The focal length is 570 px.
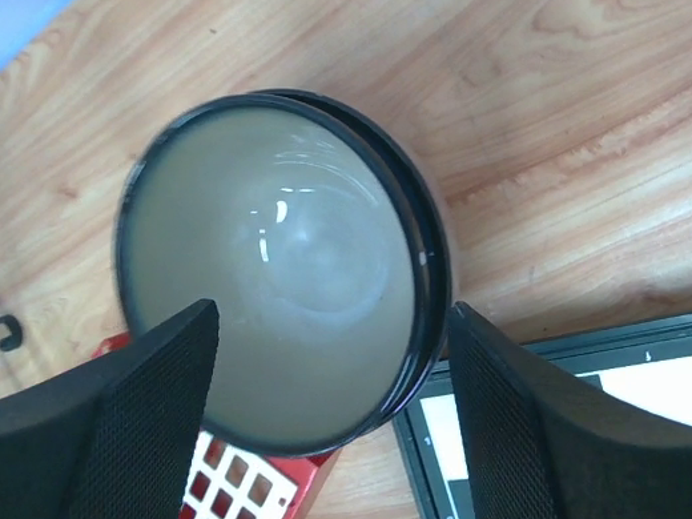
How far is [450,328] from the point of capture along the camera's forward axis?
0.14 m

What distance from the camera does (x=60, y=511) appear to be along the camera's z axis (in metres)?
0.07

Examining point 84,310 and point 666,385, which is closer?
point 666,385

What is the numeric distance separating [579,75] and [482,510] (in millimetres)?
173

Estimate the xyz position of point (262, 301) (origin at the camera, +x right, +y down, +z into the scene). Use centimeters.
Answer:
(-3.2, 1.6, 22.1)

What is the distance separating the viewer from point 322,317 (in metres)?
0.21

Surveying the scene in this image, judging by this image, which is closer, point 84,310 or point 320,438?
point 320,438

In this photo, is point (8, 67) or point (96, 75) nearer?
point (96, 75)

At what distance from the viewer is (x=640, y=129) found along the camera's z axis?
0.21m

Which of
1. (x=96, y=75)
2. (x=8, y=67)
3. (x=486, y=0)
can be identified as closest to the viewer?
(x=486, y=0)

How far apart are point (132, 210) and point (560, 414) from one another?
18.1 centimetres

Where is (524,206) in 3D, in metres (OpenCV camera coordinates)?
(0.073, -0.022, 0.233)

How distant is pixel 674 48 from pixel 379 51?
4.53 inches

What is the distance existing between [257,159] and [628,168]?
0.14 metres

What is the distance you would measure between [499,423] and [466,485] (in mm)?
164

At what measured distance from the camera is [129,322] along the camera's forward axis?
0.22 m

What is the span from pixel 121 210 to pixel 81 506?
159mm

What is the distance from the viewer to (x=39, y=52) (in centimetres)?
33.4

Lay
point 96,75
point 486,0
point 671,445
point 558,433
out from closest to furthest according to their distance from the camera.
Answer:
1. point 671,445
2. point 558,433
3. point 486,0
4. point 96,75

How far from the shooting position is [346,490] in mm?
292

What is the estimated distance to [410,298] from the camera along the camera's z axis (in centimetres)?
17.5

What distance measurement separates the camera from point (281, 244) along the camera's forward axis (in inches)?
8.43

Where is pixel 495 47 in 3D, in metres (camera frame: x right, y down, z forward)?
(0.061, -0.086, 0.227)
